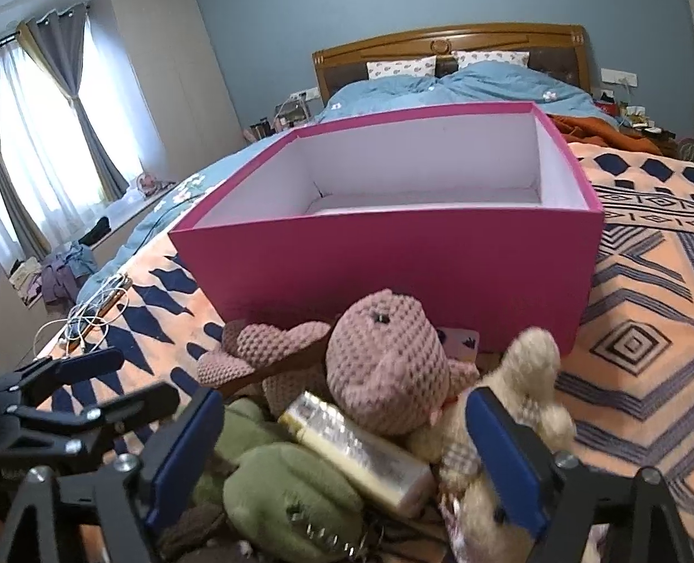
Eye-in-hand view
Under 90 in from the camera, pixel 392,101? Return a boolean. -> true
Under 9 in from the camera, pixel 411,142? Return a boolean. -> false
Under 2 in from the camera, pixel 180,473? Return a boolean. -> false
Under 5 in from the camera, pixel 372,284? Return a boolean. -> false
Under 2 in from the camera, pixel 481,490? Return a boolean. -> false
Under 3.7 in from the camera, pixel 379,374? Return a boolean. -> false
